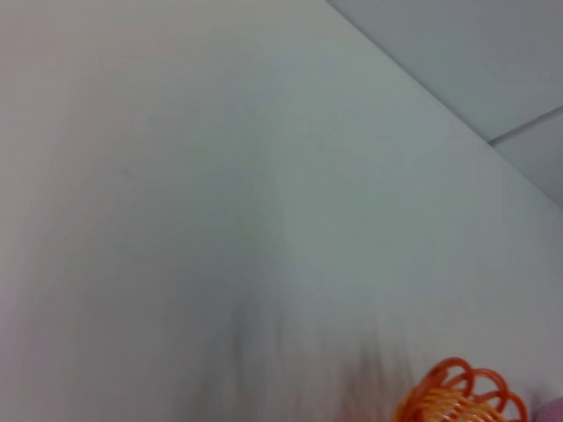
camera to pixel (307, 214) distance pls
That's 26.6 centimeters.
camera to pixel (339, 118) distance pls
That's 33.3 centimeters.
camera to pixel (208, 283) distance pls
That's 20.3 centimeters.
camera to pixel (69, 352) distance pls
That's 15.5 centimeters.
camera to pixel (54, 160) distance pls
That's 17.8 centimeters.
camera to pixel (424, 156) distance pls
That's 40.7 centimeters.
